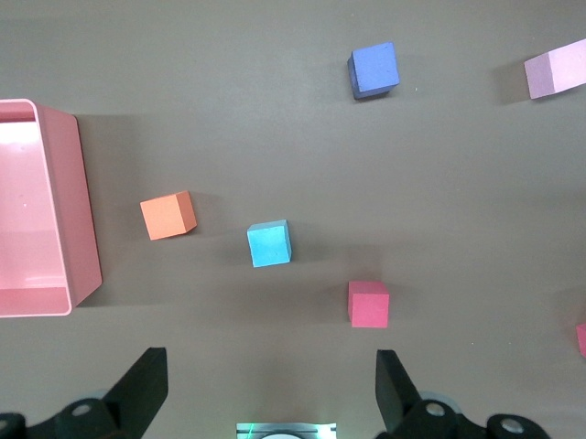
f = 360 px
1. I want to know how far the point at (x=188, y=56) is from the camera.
around 56.3 cm
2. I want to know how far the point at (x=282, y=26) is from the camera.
around 55.0 cm
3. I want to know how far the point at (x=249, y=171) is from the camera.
around 59.5 cm
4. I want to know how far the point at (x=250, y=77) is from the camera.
around 56.6 cm
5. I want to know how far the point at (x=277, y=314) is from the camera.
around 64.3 cm
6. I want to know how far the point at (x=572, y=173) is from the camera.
around 58.0 cm
